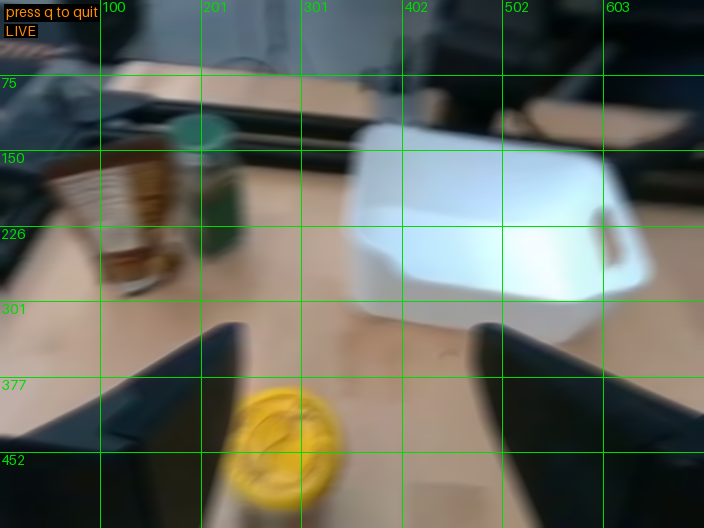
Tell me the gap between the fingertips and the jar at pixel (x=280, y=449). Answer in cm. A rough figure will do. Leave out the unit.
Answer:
9
